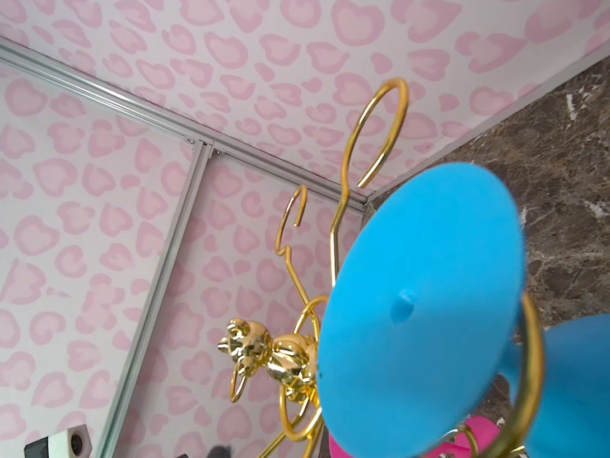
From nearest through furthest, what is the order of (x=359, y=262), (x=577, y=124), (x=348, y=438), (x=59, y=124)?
1. (x=348, y=438)
2. (x=359, y=262)
3. (x=577, y=124)
4. (x=59, y=124)

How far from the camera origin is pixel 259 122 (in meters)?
0.777

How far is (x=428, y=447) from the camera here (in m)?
0.068

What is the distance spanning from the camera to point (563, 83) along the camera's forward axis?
1.570ft

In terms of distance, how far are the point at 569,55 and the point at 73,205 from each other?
838 millimetres

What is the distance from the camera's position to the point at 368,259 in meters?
0.125

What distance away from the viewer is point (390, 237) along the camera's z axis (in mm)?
118

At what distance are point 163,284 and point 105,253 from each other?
13.2 centimetres

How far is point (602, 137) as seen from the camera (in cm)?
40.6

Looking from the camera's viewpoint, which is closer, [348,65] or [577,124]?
[577,124]

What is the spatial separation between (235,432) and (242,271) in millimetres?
313

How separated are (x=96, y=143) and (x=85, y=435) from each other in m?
0.590

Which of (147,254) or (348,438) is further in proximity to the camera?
(147,254)

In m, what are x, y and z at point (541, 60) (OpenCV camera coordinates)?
(0.303, -0.201, 0.505)

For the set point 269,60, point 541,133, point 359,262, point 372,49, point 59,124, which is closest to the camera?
point 359,262

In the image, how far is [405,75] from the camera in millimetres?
582

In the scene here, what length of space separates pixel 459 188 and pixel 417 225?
1.7cm

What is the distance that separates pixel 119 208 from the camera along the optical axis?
2.507 feet

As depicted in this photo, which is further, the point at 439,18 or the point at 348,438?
the point at 439,18

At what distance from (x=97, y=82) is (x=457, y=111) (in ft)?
2.278

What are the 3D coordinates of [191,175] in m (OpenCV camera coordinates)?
(-0.243, -0.105, 0.808)

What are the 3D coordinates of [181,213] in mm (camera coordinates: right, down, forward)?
(-258, -29, 781)

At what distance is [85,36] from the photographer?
68.1cm
